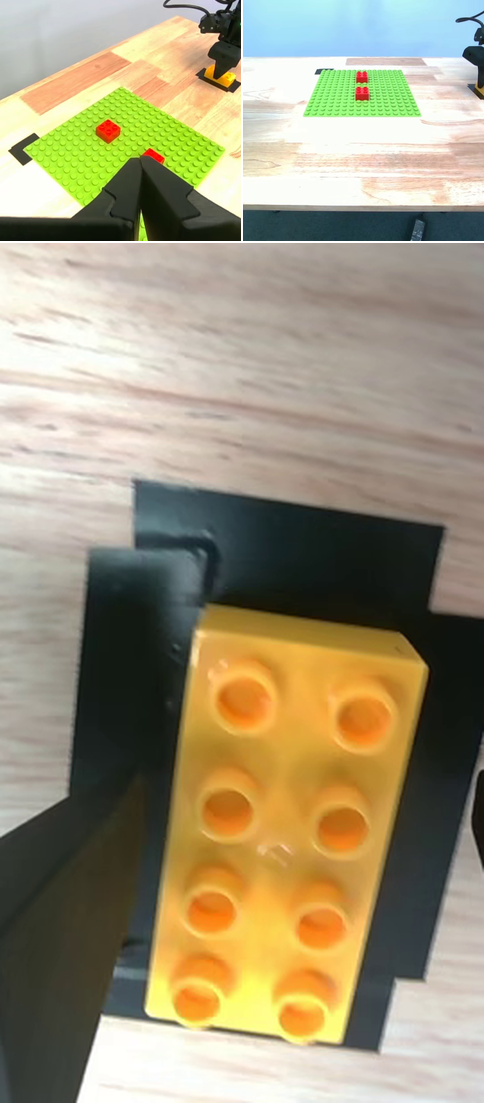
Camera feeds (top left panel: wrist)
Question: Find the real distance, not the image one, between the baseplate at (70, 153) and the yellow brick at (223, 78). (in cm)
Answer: ~39.4 cm

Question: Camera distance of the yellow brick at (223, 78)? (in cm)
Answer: 60.8 cm or so.

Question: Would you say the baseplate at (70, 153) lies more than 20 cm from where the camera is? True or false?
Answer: True.

